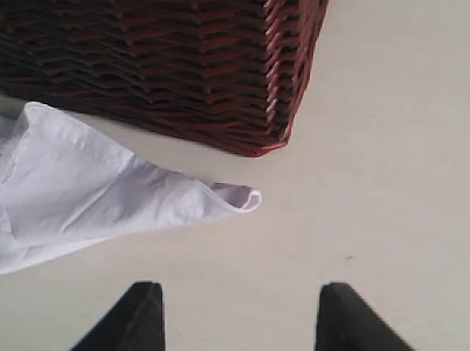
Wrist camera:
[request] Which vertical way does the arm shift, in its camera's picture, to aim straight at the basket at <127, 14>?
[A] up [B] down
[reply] [A]
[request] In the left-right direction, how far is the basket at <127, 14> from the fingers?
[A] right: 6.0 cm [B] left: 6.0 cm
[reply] [B]
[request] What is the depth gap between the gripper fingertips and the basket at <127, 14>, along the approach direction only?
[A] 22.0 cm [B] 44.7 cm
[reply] [A]
